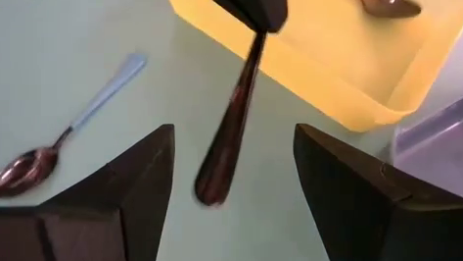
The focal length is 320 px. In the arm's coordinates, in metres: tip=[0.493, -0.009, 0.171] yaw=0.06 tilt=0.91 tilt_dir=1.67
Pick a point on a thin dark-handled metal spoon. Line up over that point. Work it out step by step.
Thin dark-handled metal spoon: at (231, 128)
Spot straight below the gripper: (241, 158)
Gap right in the image ≈ -0.003 m
Gap up in the image ≈ 0.010 m
Image right, in the arm's axes = (cos(yaw), sin(yaw)) = (cos(0.06), sin(0.06)) = (0.998, 0.060)
Image up, in the arm's axes = (-sin(yaw), cos(yaw)) = (-0.060, 0.998)
Move = gap right * image right + gap up * image up = -0.003 * (0.998, 0.060) + 0.010 * (-0.060, 0.998) = (-0.004, 0.010) m
Target = tip + move = (0.493, -0.009) + (-0.004, 0.010) = (0.489, 0.001) m
Distance to move = sqrt((-0.004)^2 + 0.010^2) = 0.011 m
Lined up before moving (within 0.02 m)? 0.011 < 0.02, so yes
